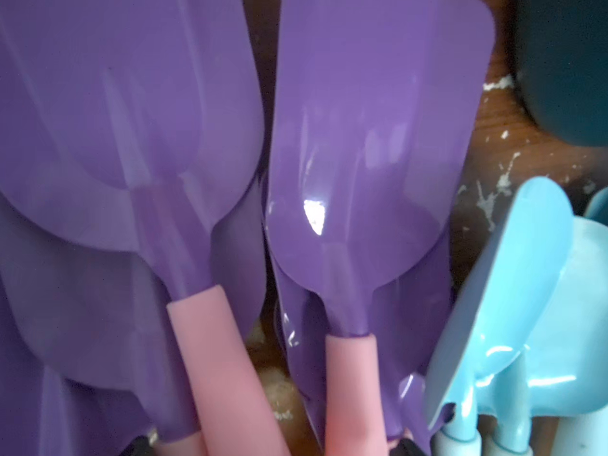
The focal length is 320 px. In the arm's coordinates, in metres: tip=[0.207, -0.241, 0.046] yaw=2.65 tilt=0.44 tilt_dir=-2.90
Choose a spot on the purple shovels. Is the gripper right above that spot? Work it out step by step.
Purple shovels: at (107, 96)
Going straight down, the gripper lands at: (268, 430)
Error right in the picture ~ -0.038 m
Error up in the picture ~ 0.088 m
Picture right, in the arm's axes = (cos(yaw), sin(yaw)) = (cos(2.65), sin(2.65)) = (-0.882, 0.472)
Picture up, in the arm's axes = (-sin(yaw), cos(yaw)) = (-0.472, -0.882)
Move = error right * picture right + error up * picture up = -0.038 * (-0.882, 0.472) + 0.088 * (-0.472, -0.882) = (-0.008, -0.096) m
New position = tip + move = (0.207, -0.241) + (-0.008, -0.096) = (0.199, -0.337) m
Distance to move = sqrt((-0.008)**2 + (-0.096)**2) = 0.096 m
Lined up (within 0.02 m)? 0.096 >= 0.02, so no
